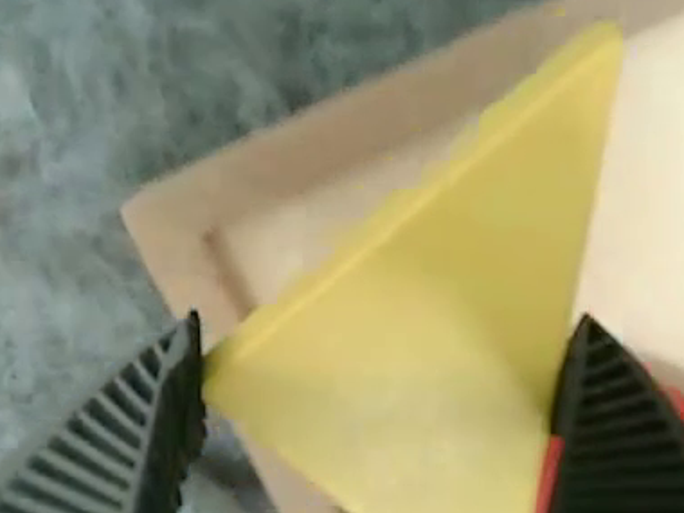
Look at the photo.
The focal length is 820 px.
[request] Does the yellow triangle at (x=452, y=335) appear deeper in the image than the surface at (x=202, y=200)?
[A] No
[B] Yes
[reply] [A] No
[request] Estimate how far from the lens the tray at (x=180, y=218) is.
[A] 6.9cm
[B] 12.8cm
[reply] [B] 12.8cm
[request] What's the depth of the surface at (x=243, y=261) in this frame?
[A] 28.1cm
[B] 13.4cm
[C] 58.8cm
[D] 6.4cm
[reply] [B] 13.4cm
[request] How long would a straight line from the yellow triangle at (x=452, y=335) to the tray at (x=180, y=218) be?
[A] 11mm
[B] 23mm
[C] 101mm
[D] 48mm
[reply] [D] 48mm
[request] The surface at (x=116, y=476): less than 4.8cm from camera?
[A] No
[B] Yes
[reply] [A] No
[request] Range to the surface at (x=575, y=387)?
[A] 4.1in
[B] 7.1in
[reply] [A] 4.1in
